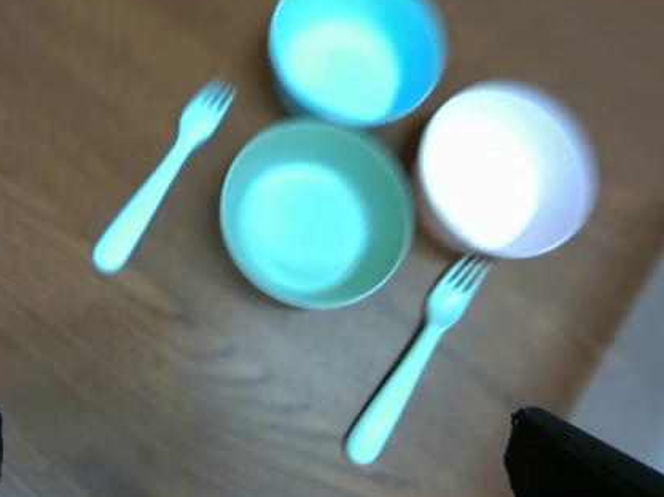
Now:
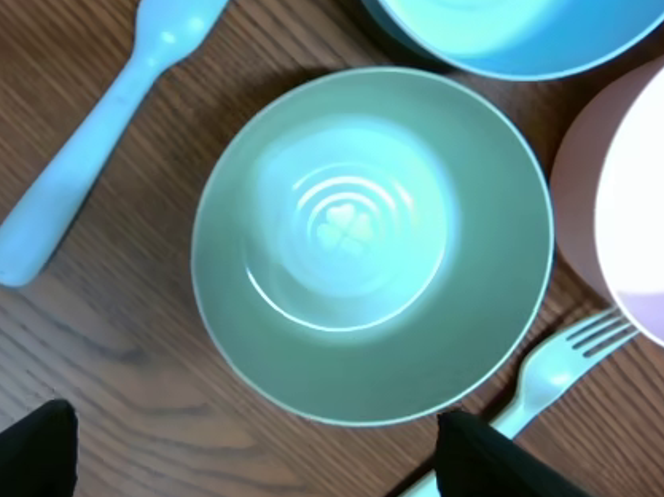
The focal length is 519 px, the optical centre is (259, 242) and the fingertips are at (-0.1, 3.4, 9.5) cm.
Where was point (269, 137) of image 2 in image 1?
[251, 174]
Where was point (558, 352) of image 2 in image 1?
[446, 292]
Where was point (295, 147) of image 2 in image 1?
[265, 178]
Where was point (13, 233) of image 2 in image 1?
[109, 239]
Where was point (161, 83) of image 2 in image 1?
[191, 159]
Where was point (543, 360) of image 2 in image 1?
[439, 299]
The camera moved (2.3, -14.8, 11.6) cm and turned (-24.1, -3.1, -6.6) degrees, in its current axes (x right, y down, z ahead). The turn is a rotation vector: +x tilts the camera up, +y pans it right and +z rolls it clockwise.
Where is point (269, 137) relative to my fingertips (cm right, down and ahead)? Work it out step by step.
Same point in image 1: (251, 174)
Lens distortion: small
Without the rotation = (251, 174) rotated by (24.1, 3.1, 6.6) degrees = (304, -75)
Parallax in y = -75 - 137 = -212 px
Pixels from centre = -75 - 242 = -317 px
Depth = (focal length * move down - pixels from centre * move ahead) / parallax = (519 * (-14.8) - (-317) * 11.6) / (-212) = (-7681.2 - (-3677.2)) / (-212) = -4004 / (-212) = 18.9 cm
Right of the camera = (x - centre x) * depth / focal length = (269 - 259) * 18.9 / 519 = 0.4 cm
Down from the camera = (y - centre y) * depth / focal length = (137 - 242) * 18.9 / 519 = -3.8 cm
Offset = (right, down, depth) - fingertips = (0.4, -3.8, 18.9) - (-0.1, 3.4, 9.5) = (0.5, -7.2, 9.4) cm
Is that point where the fingertips would close? no
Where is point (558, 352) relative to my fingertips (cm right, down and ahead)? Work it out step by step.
Same point in image 1: (446, 292)
Lens distortion: small
Without the rotation = (446, 292) rotated by (24.1, 3.1, 6.6) degrees = (493, 92)
Parallax in y = 92 - 352 = -260 px
Pixels from centre = 92 - 242 = -150 px
Depth = (focal length * move down - pixels from centre * move ahead) / parallax = (519 * (-14.8) - (-150) * 11.6) / (-260) = (-7681.2 - (-1740)) / (-260) = -5941.2 / (-260) = 22.9 cm
Right of the camera = (x - centre x) * depth / focal length = (558 - 259) * 22.9 / 519 = 13.2 cm
Down from the camera = (y - centre y) * depth / focal length = (352 - 242) * 22.9 / 519 = 4.9 cm
Offset = (right, down, depth) - fingertips = (13.2, 4.9, 22.9) - (-0.1, 3.4, 9.5) = (13.3, 1.5, 13.4) cm
Is that point where the fingertips would close? no
